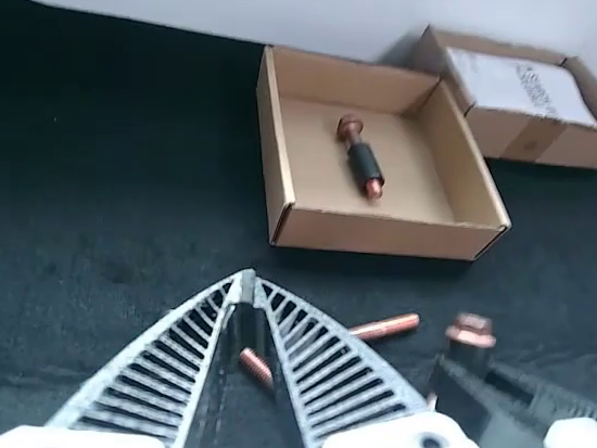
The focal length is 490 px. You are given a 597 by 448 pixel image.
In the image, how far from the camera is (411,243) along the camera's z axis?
325mm

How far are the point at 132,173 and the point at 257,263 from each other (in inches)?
3.70

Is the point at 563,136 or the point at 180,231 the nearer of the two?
the point at 180,231

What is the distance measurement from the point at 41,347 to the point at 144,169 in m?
0.123

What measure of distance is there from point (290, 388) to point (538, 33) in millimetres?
511

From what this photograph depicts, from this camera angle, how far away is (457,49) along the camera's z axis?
0.462 meters

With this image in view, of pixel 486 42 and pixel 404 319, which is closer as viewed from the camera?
pixel 404 319

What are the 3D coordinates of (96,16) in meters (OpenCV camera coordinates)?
(-0.159, -0.163, 0.387)

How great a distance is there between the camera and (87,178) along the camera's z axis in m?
0.285

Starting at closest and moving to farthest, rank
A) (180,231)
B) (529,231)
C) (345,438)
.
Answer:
(345,438) → (180,231) → (529,231)

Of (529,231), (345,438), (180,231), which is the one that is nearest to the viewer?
(345,438)

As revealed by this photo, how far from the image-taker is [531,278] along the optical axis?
364 millimetres

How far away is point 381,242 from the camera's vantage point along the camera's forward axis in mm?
318

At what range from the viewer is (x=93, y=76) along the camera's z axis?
13.41 inches

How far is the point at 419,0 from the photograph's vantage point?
0.439 metres

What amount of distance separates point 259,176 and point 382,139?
4.85 inches

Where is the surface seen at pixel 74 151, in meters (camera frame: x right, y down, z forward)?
(-0.134, -0.043, 0.294)

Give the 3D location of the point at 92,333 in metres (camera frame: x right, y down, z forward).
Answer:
(-0.096, 0.051, 0.232)

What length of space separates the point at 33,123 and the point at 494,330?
0.314 metres

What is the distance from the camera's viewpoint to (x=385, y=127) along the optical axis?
0.416 m

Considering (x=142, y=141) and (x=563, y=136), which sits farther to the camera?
(x=563, y=136)

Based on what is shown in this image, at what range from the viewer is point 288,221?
0.286 m

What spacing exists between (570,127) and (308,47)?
0.800 feet
